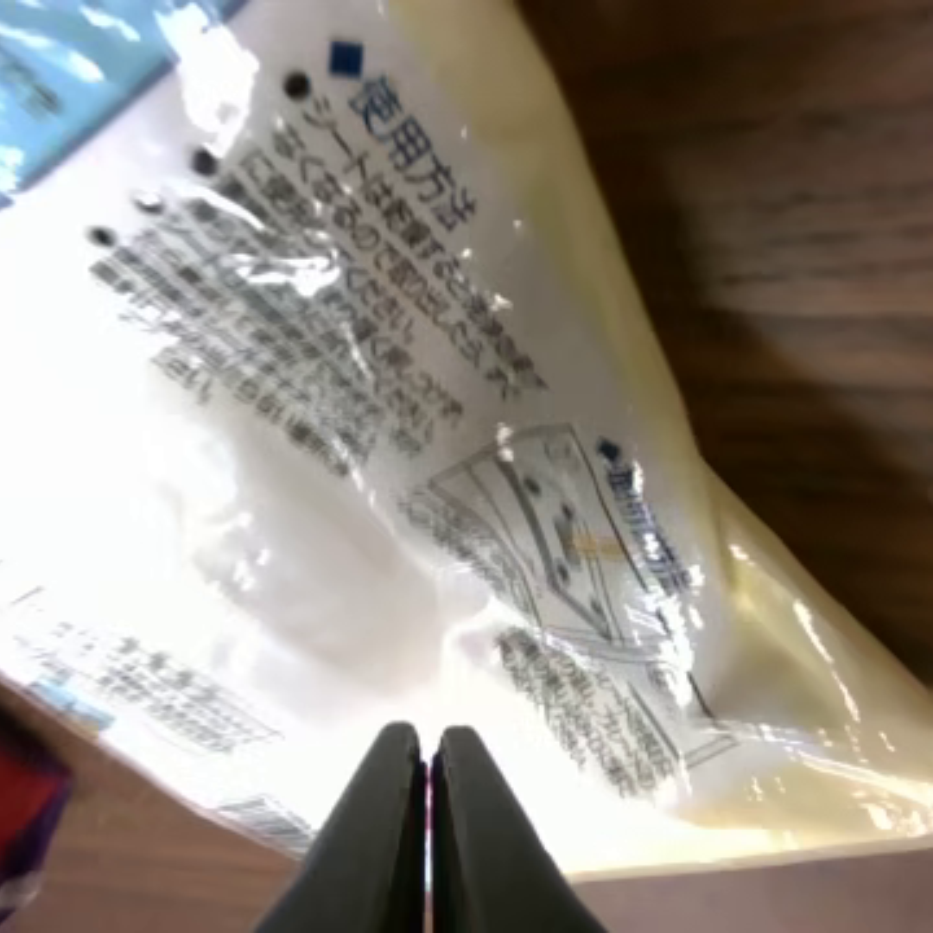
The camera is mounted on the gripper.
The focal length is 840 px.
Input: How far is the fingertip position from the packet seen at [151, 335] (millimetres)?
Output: Distance is 56 mm.
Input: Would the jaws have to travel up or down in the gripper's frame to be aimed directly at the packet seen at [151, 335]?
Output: It's up in the gripper's frame.
